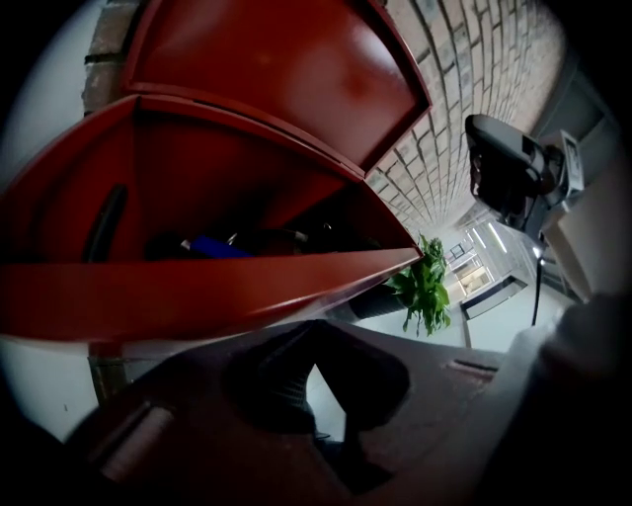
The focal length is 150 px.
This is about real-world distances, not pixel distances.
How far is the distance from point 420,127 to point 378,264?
384 mm

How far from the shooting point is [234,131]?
0.384ft

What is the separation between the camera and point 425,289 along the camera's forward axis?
21.43 inches

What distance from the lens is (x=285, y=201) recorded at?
244 mm

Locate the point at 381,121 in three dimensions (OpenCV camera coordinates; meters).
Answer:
(0.105, -0.209, 0.182)

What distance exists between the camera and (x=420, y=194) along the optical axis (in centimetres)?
59.4

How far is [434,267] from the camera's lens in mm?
571

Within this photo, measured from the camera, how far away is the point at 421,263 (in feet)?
1.911

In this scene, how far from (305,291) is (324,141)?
0.690ft

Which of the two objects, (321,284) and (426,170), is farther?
(426,170)

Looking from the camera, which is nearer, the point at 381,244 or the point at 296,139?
the point at 296,139

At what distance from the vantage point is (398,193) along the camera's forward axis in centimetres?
49.5

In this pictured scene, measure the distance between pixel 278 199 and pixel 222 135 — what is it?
0.127 m

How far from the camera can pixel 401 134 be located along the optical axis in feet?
0.670

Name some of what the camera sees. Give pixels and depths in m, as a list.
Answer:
- red fire extinguisher box (197, 295): 0.032 m

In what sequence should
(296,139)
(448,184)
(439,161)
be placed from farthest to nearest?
(448,184), (439,161), (296,139)

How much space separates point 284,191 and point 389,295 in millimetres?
627

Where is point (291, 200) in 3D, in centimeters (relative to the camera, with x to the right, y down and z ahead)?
(-4.2, -8.8, 24.9)
